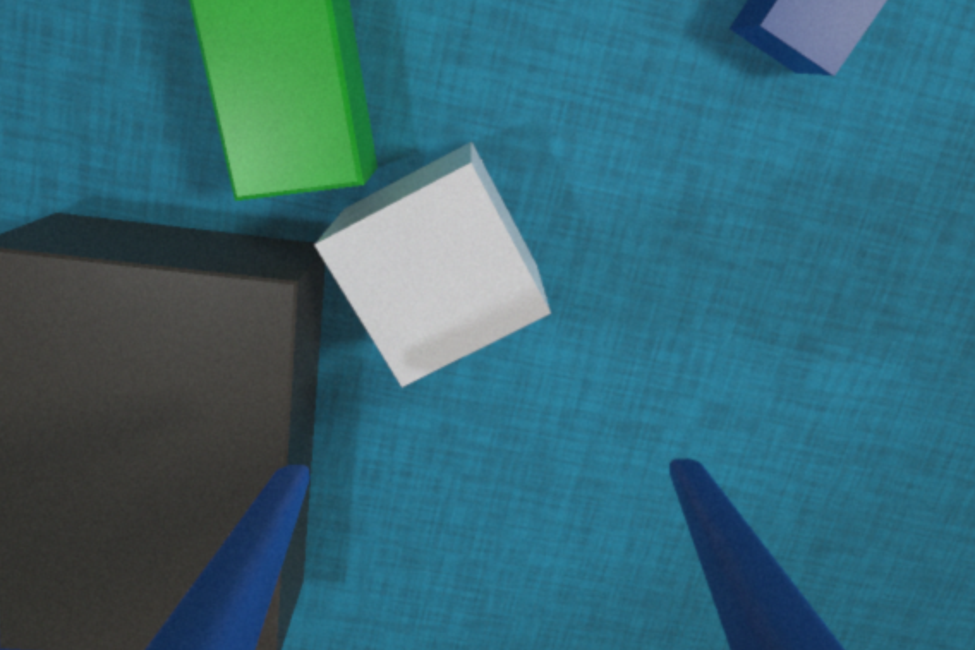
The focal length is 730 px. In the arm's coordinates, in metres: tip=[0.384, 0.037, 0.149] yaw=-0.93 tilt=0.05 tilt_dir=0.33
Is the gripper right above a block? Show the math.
Block: at (435, 266)
Spot straight below the gripper: (484, 313)
Error right in the picture ≈ -0.012 m
Error up in the picture ≈ 0.026 m
Picture right, in the arm's axes = (cos(yaw), sin(yaw)) = (cos(-0.93), sin(-0.93)) = (0.598, -0.802)
Picture up, in the arm's axes = (-sin(yaw), cos(yaw)) = (0.802, 0.598)
Move = error right × picture right + error up × picture up = -0.012 × (0.598, -0.802) + 0.026 × (0.802, 0.598) = (0.014, 0.025) m
Goal = tip + move = (0.384, 0.037) + (0.014, 0.025) = (0.398, 0.062) m
Distance to move = √(0.014² + 0.025²) = 0.029 m
Lined up (within 0.02 m)? 0.029 ≥ 0.02, so no
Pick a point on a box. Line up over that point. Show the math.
Box: at (138, 419)
Spot straight below the gripper: (484, 313)
Error right in the picture ≈ -0.087 m
Error up in the picture ≈ -0.013 m
Picture right, in the arm's axes = (cos(yaw), sin(yaw)) = (cos(-0.93), sin(-0.93)) = (0.598, -0.802)
Picture up, in the arm's axes = (-sin(yaw), cos(yaw)) = (0.802, 0.598)
Move = error right × picture right + error up × picture up = -0.087 × (0.598, -0.802) + (-0.013) × (0.802, 0.598) = (-0.062, 0.062) m
Goal = tip + move = (0.384, 0.037) + (-0.062, 0.062) = (0.322, 0.099) m
Distance to move = √((-0.062)² + 0.062²) = 0.088 m
Lined up before the move (within 0.02 m)? 0.088 ≥ 0.02, so no
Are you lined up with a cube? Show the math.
Cube: at (811, 9)
Spot straight below the gripper: (484, 313)
Error right in the picture ≈ 0.079 m
Error up in the picture ≈ 0.084 m
Picture right, in the arm's axes = (cos(yaw), sin(yaw)) = (cos(-0.93), sin(-0.93)) = (0.598, -0.802)
Picture up, in the arm's axes = (-sin(yaw), cos(yaw)) = (0.802, 0.598)
Move = error right × picture right + error up × picture up = 0.079 × (0.598, -0.802) + 0.084 × (0.802, 0.598) = (0.115, -0.013) m
Goal = tip + move = (0.384, 0.037) + (0.115, -0.013) = (0.499, 0.024) m
Distance to move = √(0.115² + (-0.013)²) = 0.116 m
Lined up (within 0.02 m)? 0.116 ≥ 0.02, so no
